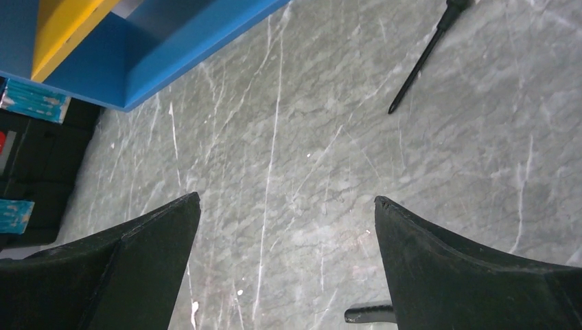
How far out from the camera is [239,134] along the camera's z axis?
37.4cm

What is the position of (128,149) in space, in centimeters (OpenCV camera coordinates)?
(-29.4, -2.5, 51.9)

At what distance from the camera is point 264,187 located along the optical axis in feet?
1.111

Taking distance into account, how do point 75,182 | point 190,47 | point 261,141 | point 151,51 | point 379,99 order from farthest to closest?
point 75,182
point 151,51
point 190,47
point 261,141
point 379,99

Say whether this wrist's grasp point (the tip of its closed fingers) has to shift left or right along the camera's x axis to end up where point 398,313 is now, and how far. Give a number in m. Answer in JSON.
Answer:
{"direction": "right", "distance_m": 0.045}

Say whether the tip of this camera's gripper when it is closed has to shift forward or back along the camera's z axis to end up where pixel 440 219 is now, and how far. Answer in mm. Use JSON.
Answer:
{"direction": "forward", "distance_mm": 87}

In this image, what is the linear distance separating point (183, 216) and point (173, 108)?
0.380 m

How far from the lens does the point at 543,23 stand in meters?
0.219

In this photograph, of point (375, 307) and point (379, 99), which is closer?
point (375, 307)

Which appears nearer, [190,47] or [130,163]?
[190,47]

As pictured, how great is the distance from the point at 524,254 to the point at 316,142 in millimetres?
193

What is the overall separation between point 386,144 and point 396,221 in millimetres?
165

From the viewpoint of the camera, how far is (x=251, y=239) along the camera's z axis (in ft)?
1.109

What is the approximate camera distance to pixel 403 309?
0.107 meters

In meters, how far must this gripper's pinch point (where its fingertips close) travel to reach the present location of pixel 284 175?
0.178

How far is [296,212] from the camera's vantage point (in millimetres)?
310

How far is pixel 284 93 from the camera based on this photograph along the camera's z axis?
345 mm

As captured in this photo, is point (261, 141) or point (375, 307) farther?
point (261, 141)

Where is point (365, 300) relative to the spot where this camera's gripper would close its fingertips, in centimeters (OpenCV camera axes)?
(6.6, 10.0, 10.8)

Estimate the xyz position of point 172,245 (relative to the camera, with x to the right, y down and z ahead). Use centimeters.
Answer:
(-4.9, 3.3, 11.8)

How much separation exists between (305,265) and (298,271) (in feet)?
0.035

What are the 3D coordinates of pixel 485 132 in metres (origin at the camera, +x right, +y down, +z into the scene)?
(0.146, -0.024, 0.228)

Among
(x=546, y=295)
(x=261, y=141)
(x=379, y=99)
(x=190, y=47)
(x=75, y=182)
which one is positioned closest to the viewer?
(x=546, y=295)

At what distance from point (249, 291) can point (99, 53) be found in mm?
486

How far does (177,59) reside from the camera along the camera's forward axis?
46.0cm

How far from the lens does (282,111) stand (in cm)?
34.3

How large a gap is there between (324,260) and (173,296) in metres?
0.185
